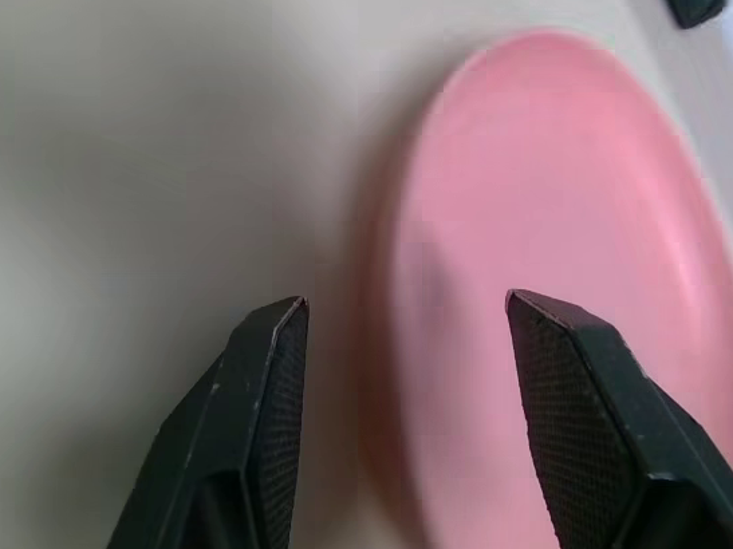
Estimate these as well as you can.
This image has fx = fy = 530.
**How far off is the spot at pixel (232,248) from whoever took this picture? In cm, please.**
10.0 cm

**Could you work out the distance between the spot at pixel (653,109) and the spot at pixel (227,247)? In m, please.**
0.193 m

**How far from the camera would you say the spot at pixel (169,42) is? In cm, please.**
10.5 cm

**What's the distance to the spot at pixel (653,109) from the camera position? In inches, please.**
8.5 in

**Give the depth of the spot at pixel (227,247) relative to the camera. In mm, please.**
99 mm

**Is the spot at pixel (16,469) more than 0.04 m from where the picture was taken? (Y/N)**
Y

